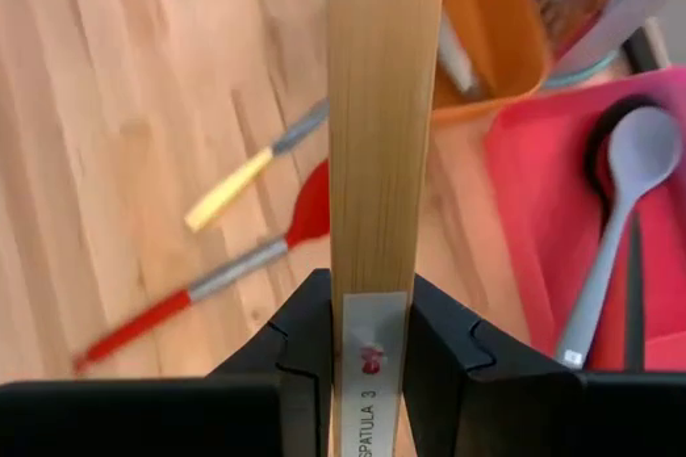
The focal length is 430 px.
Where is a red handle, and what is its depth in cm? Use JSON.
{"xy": [170, 306], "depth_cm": 40.5}
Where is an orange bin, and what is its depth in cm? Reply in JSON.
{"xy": [492, 9], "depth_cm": 41.7}
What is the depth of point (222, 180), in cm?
43.2
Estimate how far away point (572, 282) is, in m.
0.415
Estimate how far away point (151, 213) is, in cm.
42.9
